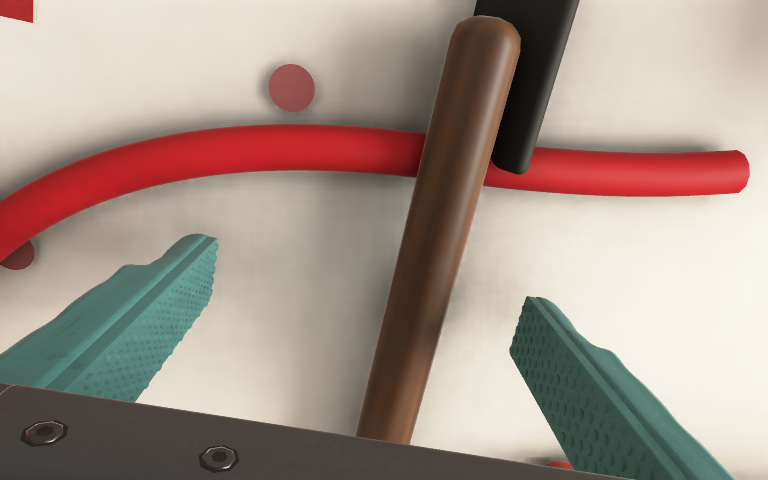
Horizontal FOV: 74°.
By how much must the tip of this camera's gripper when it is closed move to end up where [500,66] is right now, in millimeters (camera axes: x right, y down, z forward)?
(39, -72, -34)

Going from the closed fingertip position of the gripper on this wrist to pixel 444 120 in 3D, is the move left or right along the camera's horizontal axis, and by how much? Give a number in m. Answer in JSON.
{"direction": "right", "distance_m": 0.024}

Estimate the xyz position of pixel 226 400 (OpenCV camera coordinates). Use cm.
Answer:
(-6.6, 6.8, 21.5)

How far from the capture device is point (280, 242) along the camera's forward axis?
0.644 feet

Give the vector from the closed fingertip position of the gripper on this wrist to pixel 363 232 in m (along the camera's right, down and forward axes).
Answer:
(-0.003, -0.024, 0.012)

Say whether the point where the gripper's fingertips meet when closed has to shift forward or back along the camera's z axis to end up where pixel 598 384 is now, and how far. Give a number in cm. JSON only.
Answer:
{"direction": "back", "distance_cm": 5.5}

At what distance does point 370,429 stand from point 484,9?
0.156m

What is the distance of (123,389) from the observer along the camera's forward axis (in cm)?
11.2

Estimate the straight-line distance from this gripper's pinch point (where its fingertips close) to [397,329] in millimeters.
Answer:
15

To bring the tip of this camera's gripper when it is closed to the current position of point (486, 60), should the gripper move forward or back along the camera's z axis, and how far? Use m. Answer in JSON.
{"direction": "back", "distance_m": 0.035}

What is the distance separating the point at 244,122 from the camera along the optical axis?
0.601 ft

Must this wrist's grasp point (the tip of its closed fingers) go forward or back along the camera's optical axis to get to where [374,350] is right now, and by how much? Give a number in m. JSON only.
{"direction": "forward", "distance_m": 0.026}

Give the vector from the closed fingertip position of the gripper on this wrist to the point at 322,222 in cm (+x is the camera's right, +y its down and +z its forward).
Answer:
(-1.8, -2.7, 1.0)

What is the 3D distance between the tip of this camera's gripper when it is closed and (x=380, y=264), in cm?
2.0

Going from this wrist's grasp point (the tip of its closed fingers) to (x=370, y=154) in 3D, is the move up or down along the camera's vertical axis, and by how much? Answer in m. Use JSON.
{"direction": "up", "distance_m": 0.050}

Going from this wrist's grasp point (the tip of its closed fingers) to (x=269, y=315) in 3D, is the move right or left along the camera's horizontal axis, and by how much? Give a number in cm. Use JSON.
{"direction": "left", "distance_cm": 4.1}

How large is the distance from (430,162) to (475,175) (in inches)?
0.59

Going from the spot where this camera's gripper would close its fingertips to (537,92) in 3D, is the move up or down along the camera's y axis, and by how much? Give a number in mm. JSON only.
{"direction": "up", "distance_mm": 67}

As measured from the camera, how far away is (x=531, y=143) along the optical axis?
166mm
